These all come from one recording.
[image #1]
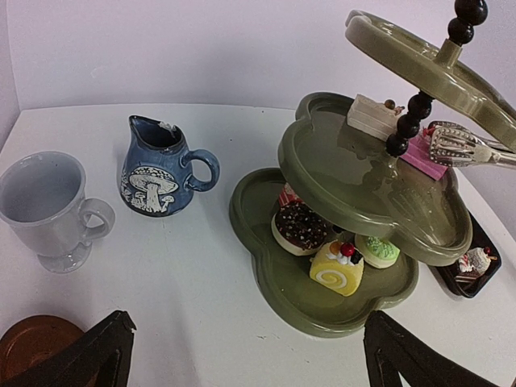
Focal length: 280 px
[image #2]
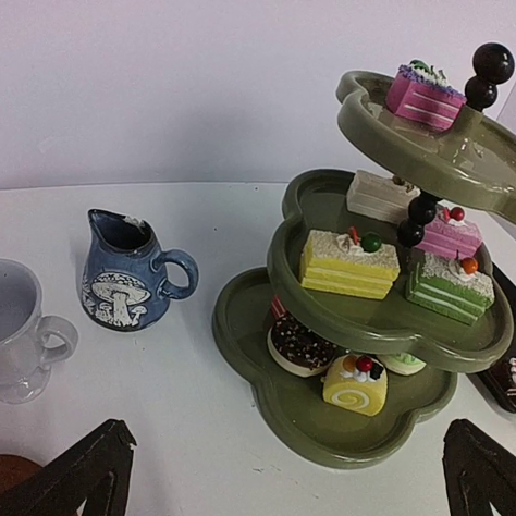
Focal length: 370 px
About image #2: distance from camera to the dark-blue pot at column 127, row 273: 30 centimeters
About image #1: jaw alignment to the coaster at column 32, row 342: left by 19 centimeters and down by 10 centimeters
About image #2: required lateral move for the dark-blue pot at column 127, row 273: left
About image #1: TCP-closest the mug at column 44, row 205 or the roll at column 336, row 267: the roll
